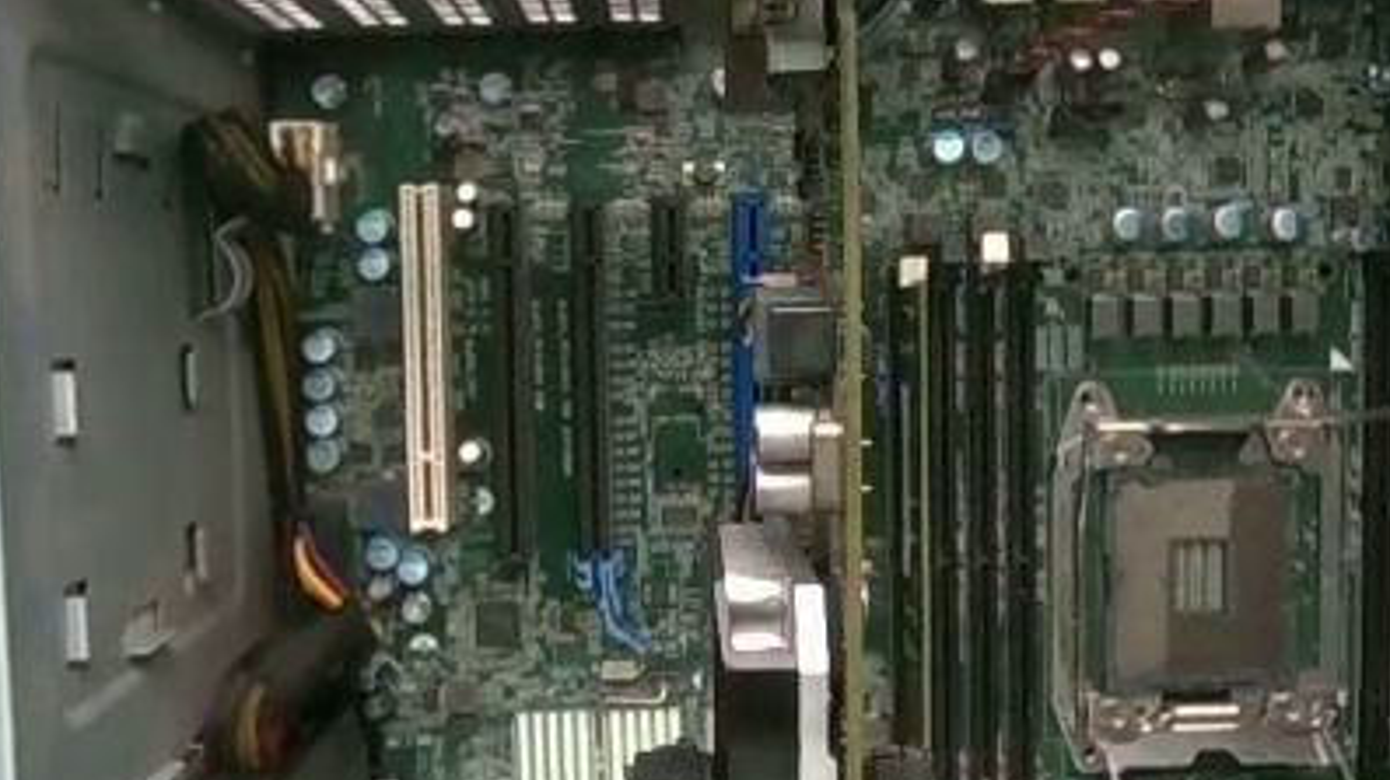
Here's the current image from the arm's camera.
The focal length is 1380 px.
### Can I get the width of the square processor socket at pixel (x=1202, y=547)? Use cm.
4.9 cm

